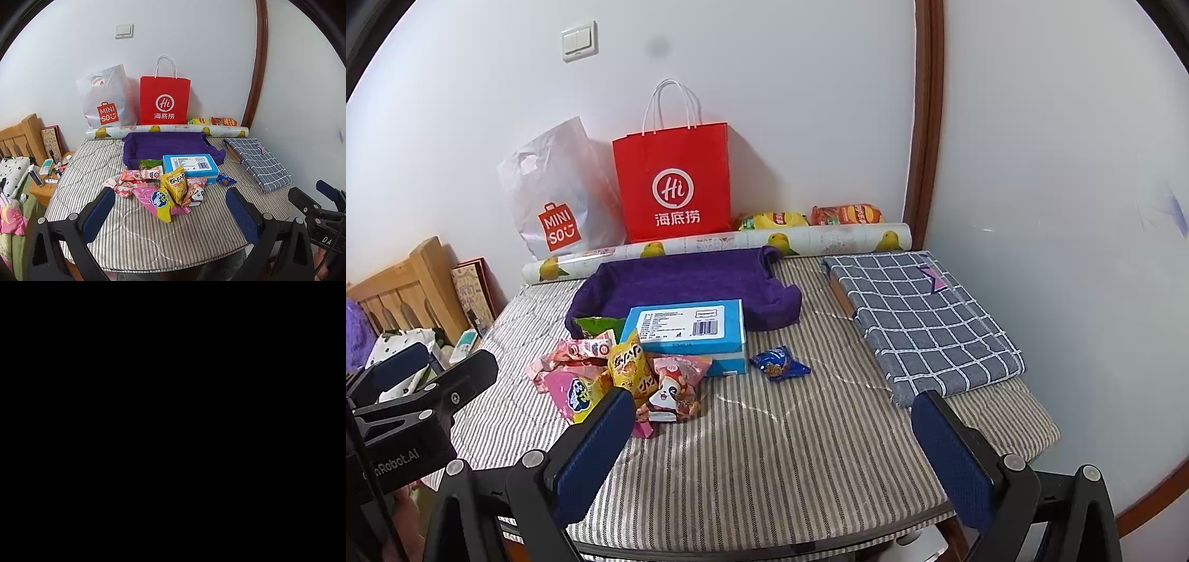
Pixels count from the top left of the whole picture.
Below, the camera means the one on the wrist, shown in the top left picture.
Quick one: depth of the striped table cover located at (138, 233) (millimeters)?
245 millimeters

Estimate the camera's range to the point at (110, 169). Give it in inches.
16.2 inches

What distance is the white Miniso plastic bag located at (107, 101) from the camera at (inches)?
19.5 inches

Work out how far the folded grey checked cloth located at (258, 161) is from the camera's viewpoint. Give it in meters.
0.474 meters

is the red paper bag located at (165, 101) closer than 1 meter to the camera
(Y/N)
Y

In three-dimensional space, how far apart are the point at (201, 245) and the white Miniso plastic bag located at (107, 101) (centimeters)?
59.8 centimeters

